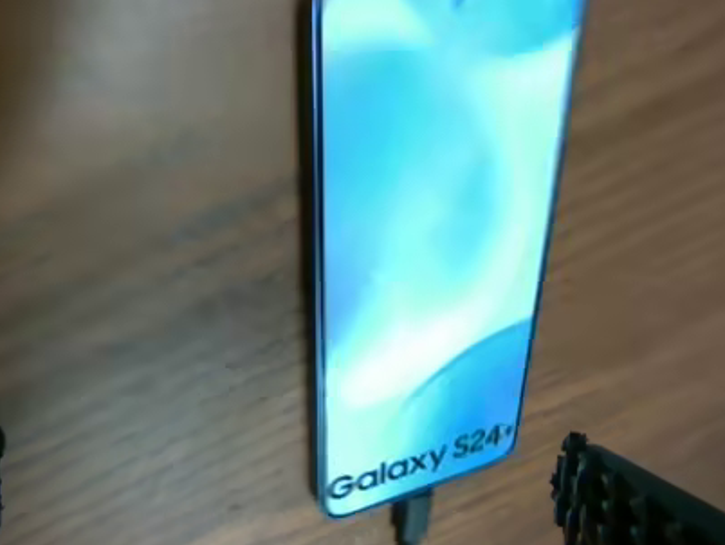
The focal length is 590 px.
Find: distance between gripper tips and the phone located at x=437, y=226. No need to be exact. Spell it out. eight centimetres
